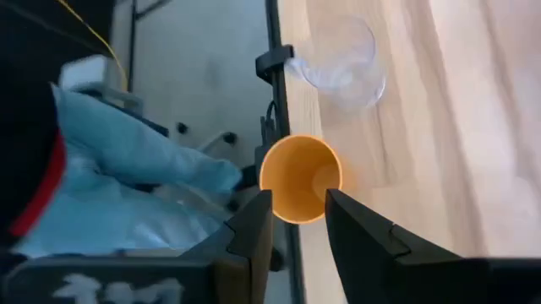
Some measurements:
**What's the straight distance from the spot at pixel 122,67 over to the spot at pixel 66,60? Give it in meters.**
About 0.36 m.

**Does the gap between the lens and the spot at pixel 363,158 exceed 0.75 m? (Y/N)**
N

**Given 3 m, is the spot at pixel 248,159 nearer the camera than that? (Y/N)**
Y

**How much more distant from the viewpoint is the spot at pixel 122,67 than the spot at pixel 18,38? Give it in meters.**
Estimated 0.48 m.

**Which one is more distant from the lens: the spot at pixel 463,107 or the spot at pixel 66,60?**
The spot at pixel 66,60 sits farther back.

**Looking at this photo, what's the depth of the spot at pixel 500,144? Give it in meters.**
Roughly 0.24 m.

